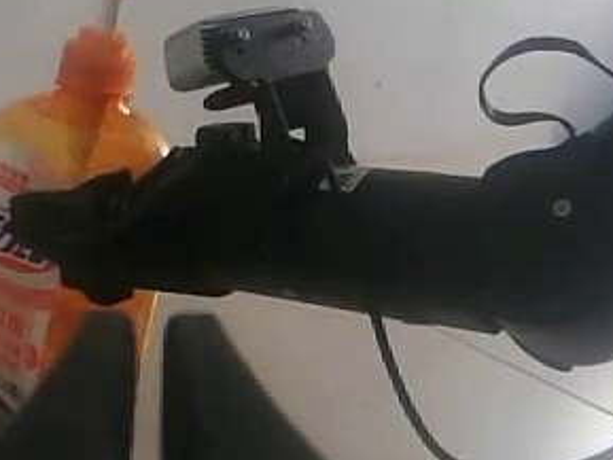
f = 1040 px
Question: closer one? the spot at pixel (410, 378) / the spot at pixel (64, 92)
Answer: The spot at pixel (64, 92)

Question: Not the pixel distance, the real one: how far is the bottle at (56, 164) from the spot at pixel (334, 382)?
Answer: 34.9 centimeters

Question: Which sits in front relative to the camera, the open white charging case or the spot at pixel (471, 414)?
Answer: Can't see any open white charging case

